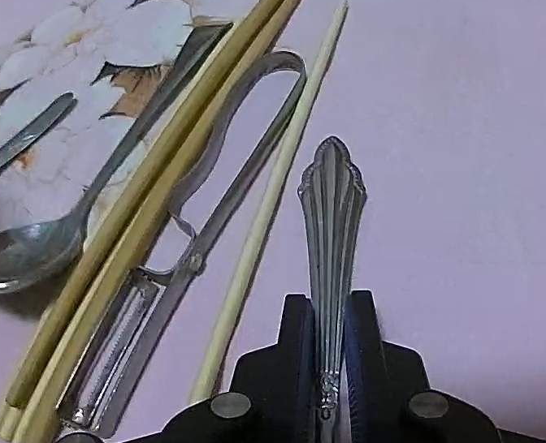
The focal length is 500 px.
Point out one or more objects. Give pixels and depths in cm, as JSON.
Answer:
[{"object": "table", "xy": [488, 44], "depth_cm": 18.6}, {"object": "fork", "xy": [331, 207], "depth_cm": 14.9}]

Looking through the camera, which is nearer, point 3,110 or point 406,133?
point 406,133

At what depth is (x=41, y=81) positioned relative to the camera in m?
0.204

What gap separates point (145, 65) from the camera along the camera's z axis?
0.662 ft

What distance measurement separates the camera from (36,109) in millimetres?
193

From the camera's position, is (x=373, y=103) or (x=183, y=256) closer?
(x=183, y=256)

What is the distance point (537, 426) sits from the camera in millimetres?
109

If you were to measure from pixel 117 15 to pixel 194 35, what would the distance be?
1.96 inches

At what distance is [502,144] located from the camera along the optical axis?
0.157 m

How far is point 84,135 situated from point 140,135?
0.079 ft

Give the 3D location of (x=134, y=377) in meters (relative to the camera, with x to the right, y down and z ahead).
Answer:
(-0.039, 0.044, 0.132)

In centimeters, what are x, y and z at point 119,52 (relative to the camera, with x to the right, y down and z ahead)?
(-7.0, -7.4, 20.7)

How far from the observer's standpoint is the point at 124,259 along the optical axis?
0.150 meters

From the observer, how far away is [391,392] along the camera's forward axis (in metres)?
0.083

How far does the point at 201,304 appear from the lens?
5.59 inches

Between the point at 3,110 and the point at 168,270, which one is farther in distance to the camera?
the point at 3,110

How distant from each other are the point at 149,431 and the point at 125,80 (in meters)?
0.139

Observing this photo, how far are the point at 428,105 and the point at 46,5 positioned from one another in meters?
0.217
